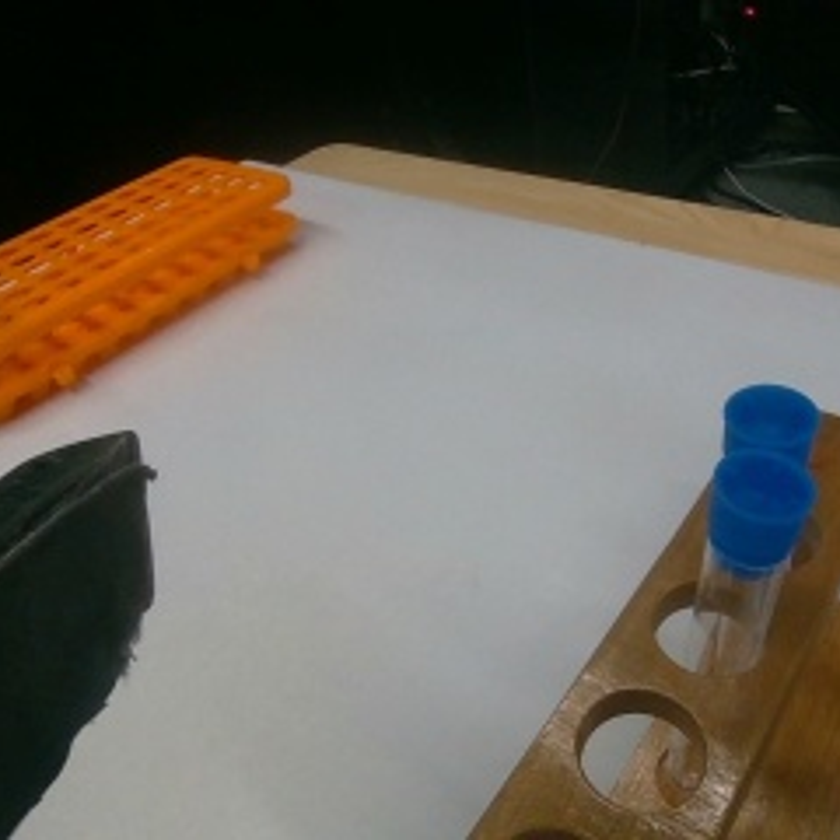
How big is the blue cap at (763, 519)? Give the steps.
True span ≈ 2.0 cm
Edge pixels: (763, 453), (763, 572)
Span in the image = 572 − 453 = 119 px
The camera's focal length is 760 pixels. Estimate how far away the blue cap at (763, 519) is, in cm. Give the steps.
Depth = focal length × true span / span in the image = 760 × 2.0 / 119 = 12.8 cm
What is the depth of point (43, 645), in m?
0.065
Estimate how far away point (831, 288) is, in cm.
37.8
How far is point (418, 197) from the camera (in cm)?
54.8
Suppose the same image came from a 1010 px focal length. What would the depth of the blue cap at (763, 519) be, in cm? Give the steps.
Depth = focal length × true span / span in the image = 1010 × 2.0 / 119 = 17.0 cm
